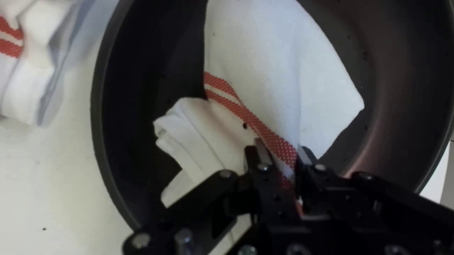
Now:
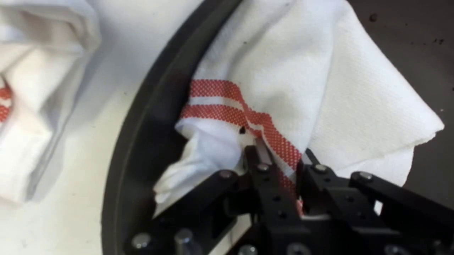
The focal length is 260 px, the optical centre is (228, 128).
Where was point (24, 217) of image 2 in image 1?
[35, 140]
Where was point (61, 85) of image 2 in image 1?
[59, 29]
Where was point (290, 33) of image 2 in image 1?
out of view
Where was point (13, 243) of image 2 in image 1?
[28, 162]
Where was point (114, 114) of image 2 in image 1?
hidden
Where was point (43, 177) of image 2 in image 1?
[48, 106]
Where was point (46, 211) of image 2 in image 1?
[53, 134]
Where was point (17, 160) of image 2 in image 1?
[29, 89]
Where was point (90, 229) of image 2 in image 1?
[89, 149]
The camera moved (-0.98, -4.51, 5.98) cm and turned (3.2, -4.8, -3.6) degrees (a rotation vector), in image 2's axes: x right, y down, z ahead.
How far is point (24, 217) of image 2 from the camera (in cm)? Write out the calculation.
Same point in image 1: (35, 140)
Lens distortion: small
With the camera's turn undone = (35, 140) rotated by (-3.2, 4.8, 3.6) degrees = (66, 143)
Shift in y = 143 - 217 = -74 px
Pixels from centre = 143 - 128 = 15 px
Depth = (focal length × move down - pixels from centre × move ahead) / shift = (260 × (-4.51) - 15 × 5.98) / (-74) = (-1172.6 - 89.7) / (-74) = -1262.3 / (-74) = 17.1 cm
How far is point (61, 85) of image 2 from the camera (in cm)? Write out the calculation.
Same point in image 1: (59, 29)
Lens distortion: small
With the camera's turn undone = (59, 29) rotated by (-3.2, 4.8, 3.6) degrees = (97, 41)
Shift in y = 41 - 85 = -44 px
Pixels from centre = 41 - 128 = -87 px
Depth = (focal length × move down - pixels from centre × move ahead) / shift = (260 × (-4.51) - (-87) × 5.98) / (-44) = (-1172.6 - (-520.26)) / (-44) = -652.34 / (-44) = 14.8 cm
